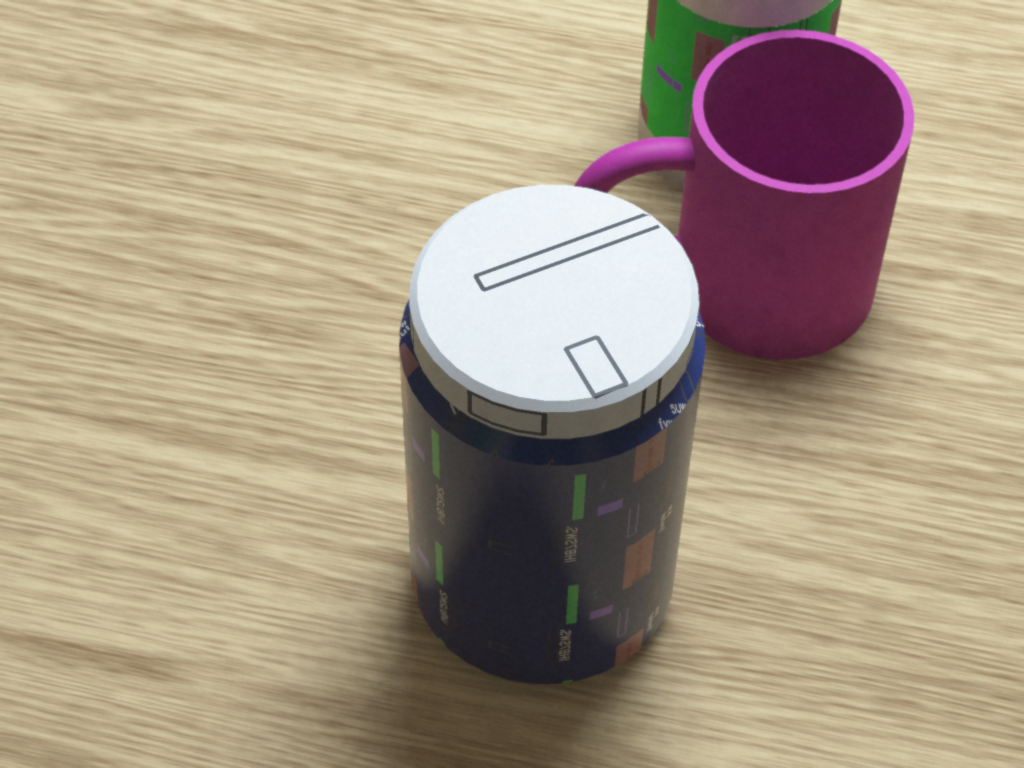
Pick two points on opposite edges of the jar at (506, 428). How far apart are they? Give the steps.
True span ≈ 7.4 cm
Opposite edges: (403, 415), (690, 453)
Apparent span = sqrt((690 - 403)^2 + (453 - 415)^2) = 290 px
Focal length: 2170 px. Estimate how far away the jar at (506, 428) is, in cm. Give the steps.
Distance = focal length * true span / apparent span = 2170 * 7.4 / 290 = 55.4 cm
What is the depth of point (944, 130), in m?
0.75
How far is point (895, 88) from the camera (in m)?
0.65
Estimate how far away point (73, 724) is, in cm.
61.1
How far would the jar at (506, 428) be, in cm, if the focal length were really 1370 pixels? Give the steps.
Distance = focal length * true span / apparent span = 1370 * 7.4 / 290 = 35.0 cm
